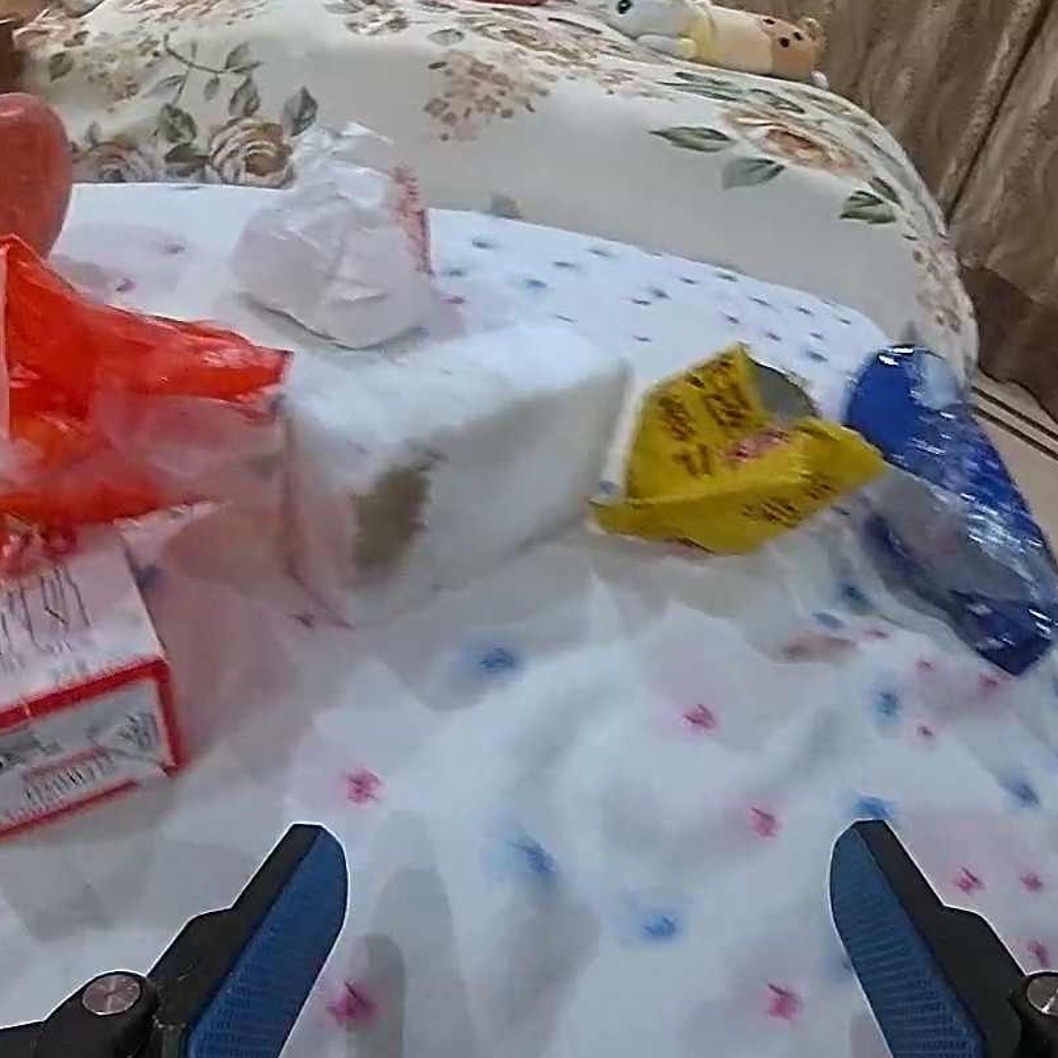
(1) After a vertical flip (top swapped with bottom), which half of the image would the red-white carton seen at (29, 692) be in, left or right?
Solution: left
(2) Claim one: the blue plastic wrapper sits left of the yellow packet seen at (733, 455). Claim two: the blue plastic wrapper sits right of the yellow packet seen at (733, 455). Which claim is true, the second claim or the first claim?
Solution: the second claim
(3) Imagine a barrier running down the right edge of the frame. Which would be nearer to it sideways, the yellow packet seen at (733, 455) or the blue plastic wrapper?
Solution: the blue plastic wrapper
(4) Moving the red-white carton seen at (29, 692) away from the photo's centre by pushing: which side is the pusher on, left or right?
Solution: right
